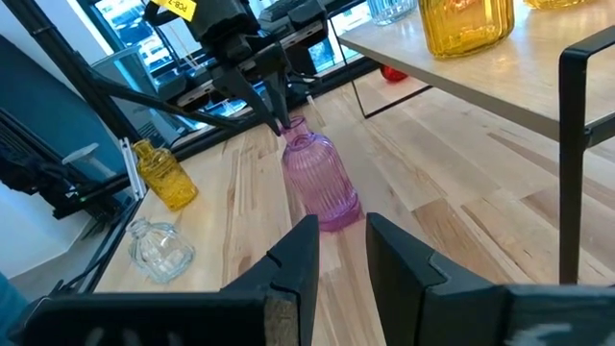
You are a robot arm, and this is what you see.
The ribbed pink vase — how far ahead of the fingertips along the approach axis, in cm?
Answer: 19.3
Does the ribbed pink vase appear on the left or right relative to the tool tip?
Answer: left
